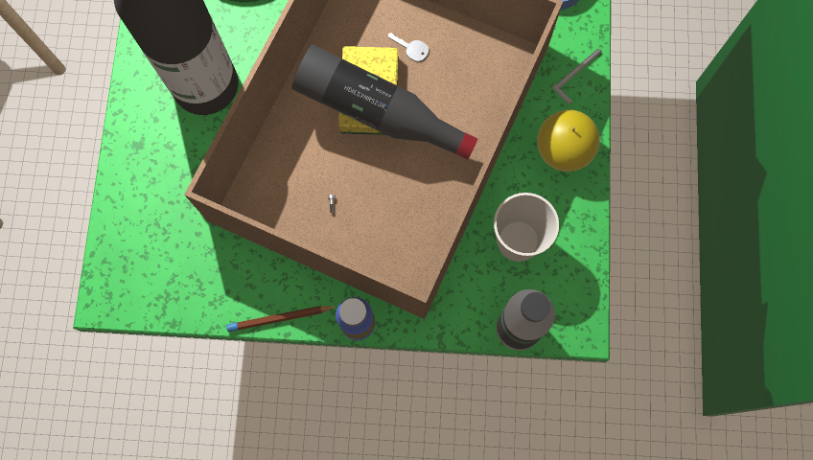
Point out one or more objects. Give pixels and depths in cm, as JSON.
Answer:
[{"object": "key", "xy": [412, 48], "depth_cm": 117.7}, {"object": "bottle", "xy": [525, 319], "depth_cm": 94.8}]

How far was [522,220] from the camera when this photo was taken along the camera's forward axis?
3.657ft

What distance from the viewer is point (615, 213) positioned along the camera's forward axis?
1953 mm

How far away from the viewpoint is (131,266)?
111.4 cm

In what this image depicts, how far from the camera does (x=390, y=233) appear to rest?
1118mm

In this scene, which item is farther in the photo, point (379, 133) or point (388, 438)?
point (388, 438)

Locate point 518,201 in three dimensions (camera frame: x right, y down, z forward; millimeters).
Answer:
(133, -34, 1061)

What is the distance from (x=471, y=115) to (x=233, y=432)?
99.5 cm

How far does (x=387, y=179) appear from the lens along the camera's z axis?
3.726 feet

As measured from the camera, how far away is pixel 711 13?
2.068m

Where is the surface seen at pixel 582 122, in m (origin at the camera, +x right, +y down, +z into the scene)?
(0.213, -0.131, 1.084)

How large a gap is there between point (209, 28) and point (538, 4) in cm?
39.3

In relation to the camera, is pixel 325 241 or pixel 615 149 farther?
pixel 615 149

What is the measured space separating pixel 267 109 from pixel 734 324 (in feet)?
3.339

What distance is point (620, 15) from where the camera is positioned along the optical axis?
206.9cm

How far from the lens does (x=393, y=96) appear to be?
1.069 meters

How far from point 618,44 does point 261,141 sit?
1168 millimetres

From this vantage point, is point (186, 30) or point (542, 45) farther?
point (542, 45)
